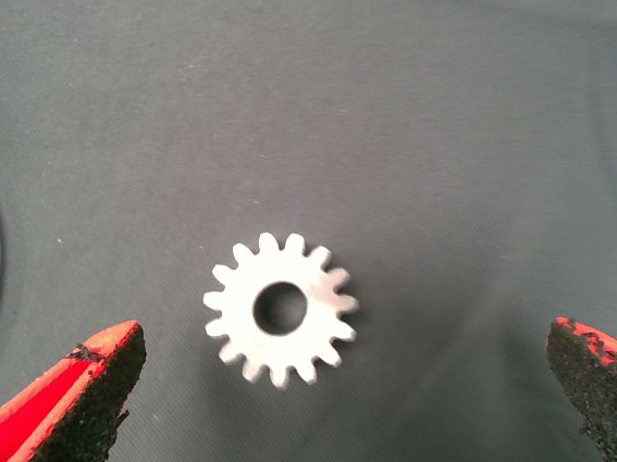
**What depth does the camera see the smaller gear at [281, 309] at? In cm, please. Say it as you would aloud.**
fourteen centimetres

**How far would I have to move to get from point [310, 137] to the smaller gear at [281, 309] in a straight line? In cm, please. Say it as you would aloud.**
six centimetres

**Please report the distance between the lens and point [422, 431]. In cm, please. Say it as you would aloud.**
fourteen centimetres

